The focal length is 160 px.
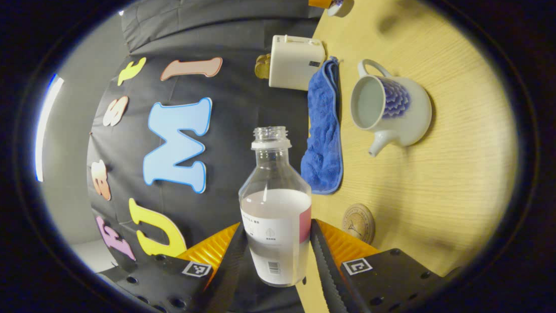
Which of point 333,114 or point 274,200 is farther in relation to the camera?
point 333,114

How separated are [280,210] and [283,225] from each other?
1.3 centimetres

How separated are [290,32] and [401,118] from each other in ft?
2.35

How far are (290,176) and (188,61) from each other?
33.24 inches

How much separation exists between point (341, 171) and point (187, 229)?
61.2 cm

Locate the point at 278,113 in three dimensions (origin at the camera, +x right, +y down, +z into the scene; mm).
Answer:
(1, -186, 594)

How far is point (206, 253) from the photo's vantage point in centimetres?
7.8

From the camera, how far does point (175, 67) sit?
0.56m

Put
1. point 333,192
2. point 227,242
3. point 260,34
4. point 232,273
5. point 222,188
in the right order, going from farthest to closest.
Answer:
1. point 260,34
2. point 222,188
3. point 333,192
4. point 227,242
5. point 232,273

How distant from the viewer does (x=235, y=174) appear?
55.5cm

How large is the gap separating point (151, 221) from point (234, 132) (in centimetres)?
59.5

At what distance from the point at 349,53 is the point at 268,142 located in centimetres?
34.5

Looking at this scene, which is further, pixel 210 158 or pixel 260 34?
pixel 260 34

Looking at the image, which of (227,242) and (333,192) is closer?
(227,242)

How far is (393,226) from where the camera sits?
0.507 ft

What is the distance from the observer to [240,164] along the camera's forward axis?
22.04 inches

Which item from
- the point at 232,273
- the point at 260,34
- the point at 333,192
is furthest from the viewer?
the point at 260,34

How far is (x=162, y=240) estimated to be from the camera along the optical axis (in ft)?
1.60

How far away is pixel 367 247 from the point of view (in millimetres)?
76

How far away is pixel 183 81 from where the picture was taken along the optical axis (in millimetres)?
557

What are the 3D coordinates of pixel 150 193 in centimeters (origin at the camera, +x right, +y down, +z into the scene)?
(-53.4, 18.3, 50.3)

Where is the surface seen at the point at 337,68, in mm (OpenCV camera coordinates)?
(153, -249, 328)

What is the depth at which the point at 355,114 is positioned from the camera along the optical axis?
0.16m
